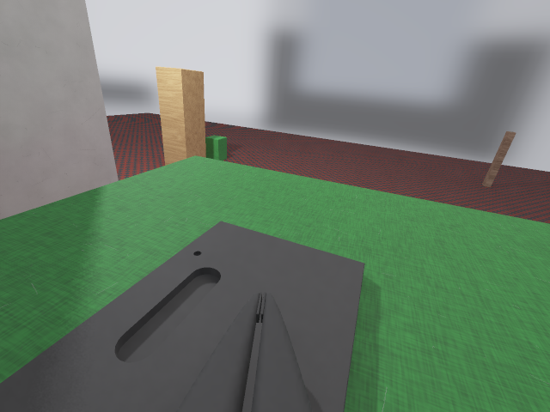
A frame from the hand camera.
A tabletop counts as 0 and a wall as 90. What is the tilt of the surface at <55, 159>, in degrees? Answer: 90
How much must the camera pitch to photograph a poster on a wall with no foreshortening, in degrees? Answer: 25
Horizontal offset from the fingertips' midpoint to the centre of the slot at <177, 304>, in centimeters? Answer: 5
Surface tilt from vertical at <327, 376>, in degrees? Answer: 90
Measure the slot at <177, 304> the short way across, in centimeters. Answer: 2
